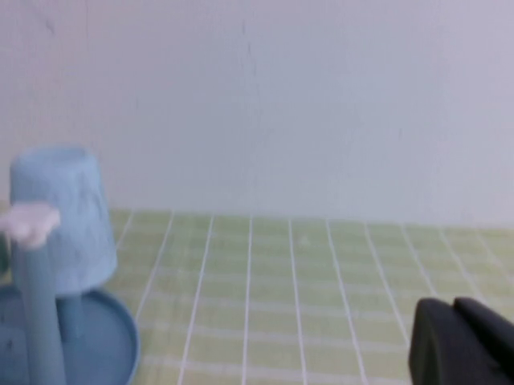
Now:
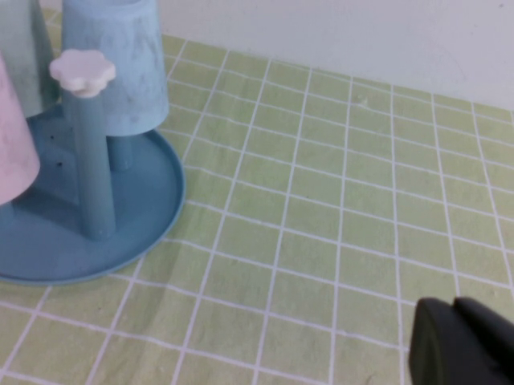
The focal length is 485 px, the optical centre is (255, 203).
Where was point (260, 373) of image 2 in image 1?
out of view
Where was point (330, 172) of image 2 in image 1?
[284, 305]
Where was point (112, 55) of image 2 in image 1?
[58, 214]
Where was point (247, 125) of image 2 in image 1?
[198, 274]
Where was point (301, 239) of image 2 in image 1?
[266, 373]
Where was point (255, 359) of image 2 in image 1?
out of view
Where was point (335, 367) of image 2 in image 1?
out of view
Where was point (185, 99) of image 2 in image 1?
[134, 260]
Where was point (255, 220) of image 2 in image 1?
[216, 361]
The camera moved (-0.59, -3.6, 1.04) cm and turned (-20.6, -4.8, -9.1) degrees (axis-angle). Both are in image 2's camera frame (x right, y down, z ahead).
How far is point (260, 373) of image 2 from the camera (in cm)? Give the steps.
Match in image 1: out of view, so can't triangulate
Depth by eye ~ 31.3 cm
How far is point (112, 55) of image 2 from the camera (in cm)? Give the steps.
Match in image 1: (58, 214)
Lens distortion: small
Without the rotation = (58, 214) rotated by (20.6, 4.8, 9.1) degrees = (107, 6)
Shift in y = 6 - 55 = -49 px
Pixels from centre = 6 - 203 = -197 px
Depth = (focal length * move down - pixels from centre * move ahead) / shift = (485 * (-3.6) - (-197) * 1.04) / (-49) = (-1746 - (-204.88)) / (-49) = -1541.12 / (-49) = 31.5 cm
